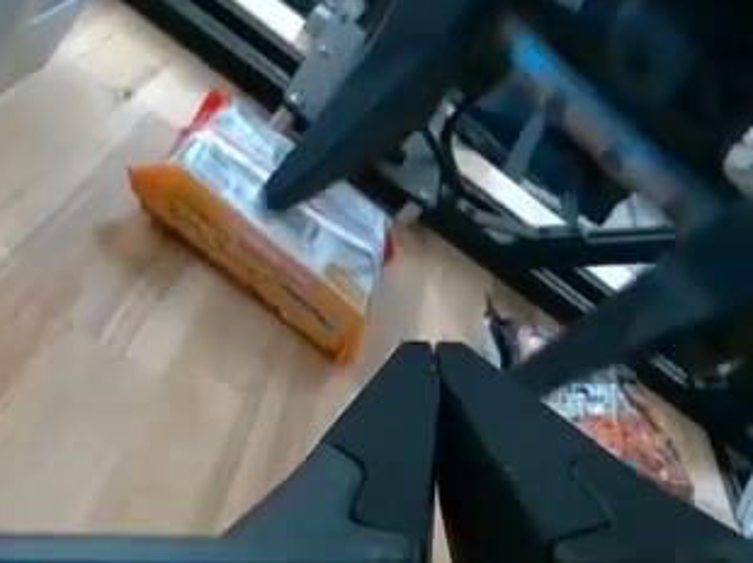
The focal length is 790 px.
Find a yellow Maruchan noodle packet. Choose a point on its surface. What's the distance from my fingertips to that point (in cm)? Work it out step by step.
Where the fingertips would meet: at (442, 382), depth ~ 11.0 cm
Yellow Maruchan noodle packet: at (302, 253), depth ~ 38.0 cm
Ahead = object depth - fingertip depth = 38.0 - 11.0 = 27.0 cm
Right of the fingertips ~ -4.2 cm
Down from the fingertips ~ -1.5 cm
Straight-line distance = sqrt(ahead**2 + right**2 + down**2) = sqrt(27.0**2 + (-4.2)**2 + (-1.5)**2) = 27.4 cm
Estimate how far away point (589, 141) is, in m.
0.202
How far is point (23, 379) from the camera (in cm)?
27.8
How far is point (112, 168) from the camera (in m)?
0.390
